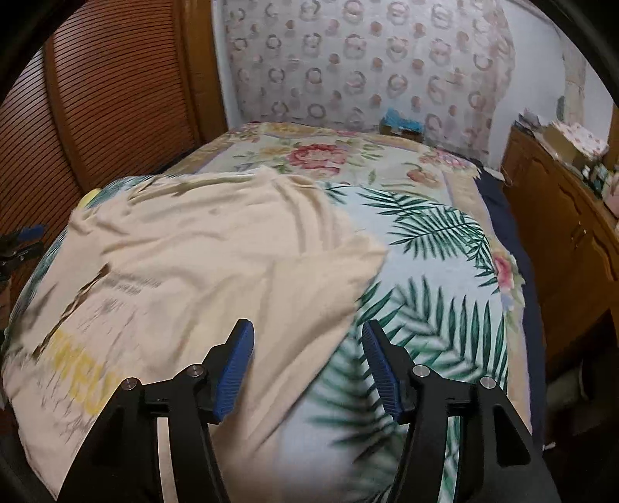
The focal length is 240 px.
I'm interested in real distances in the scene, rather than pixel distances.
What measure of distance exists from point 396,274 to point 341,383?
3.47 inches

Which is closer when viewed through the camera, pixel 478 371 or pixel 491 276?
pixel 478 371

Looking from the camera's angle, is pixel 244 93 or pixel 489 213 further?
pixel 244 93

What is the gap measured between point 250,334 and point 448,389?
9.1cm

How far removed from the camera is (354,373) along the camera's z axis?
0.13m

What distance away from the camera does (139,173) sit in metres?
0.79

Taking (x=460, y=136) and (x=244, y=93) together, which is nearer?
(x=460, y=136)

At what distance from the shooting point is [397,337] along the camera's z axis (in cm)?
14.0

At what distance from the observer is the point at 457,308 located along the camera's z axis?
0.15 meters

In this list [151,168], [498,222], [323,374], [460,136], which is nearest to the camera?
[323,374]

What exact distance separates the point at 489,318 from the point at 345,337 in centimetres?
11.0

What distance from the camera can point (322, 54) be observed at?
126.7cm

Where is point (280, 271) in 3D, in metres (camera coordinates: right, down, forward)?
(-0.023, 0.005, 0.168)

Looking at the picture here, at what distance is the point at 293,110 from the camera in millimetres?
1676

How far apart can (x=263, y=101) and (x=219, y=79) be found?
1.509ft

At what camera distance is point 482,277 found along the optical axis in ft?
0.56

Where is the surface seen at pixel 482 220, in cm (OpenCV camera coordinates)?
(58.3, -15.0, 69.1)

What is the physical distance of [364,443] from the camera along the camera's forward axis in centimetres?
10.3

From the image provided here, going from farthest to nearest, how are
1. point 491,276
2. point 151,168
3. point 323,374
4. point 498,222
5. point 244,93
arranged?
point 244,93, point 151,168, point 498,222, point 491,276, point 323,374

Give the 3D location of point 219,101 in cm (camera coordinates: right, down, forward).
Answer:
(-79.4, -137.1, 161.6)

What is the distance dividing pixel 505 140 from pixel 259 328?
6.779ft

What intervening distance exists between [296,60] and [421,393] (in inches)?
79.63

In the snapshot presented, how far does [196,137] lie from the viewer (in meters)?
1.06
